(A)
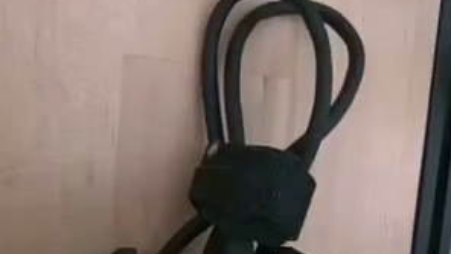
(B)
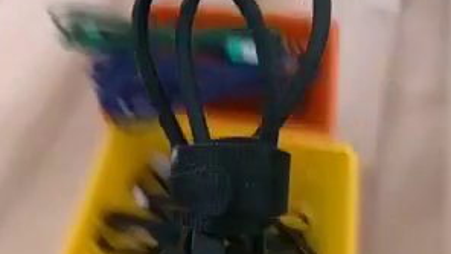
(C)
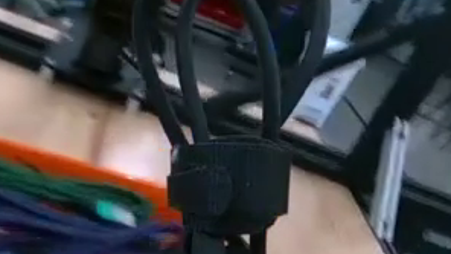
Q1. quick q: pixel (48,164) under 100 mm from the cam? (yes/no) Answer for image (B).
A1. no

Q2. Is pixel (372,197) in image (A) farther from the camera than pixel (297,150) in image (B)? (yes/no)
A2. no

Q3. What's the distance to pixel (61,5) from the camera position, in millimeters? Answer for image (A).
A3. 91 mm

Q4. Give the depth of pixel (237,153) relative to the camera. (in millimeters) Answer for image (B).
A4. 104 mm

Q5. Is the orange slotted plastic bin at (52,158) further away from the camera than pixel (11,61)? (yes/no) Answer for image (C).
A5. no

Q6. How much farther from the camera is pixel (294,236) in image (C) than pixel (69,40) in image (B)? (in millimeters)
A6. 168 mm

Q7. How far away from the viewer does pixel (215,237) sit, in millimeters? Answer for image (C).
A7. 102 mm

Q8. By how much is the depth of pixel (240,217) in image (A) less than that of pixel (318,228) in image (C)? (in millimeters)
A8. 448 mm

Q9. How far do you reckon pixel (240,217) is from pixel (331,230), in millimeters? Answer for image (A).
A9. 51 mm

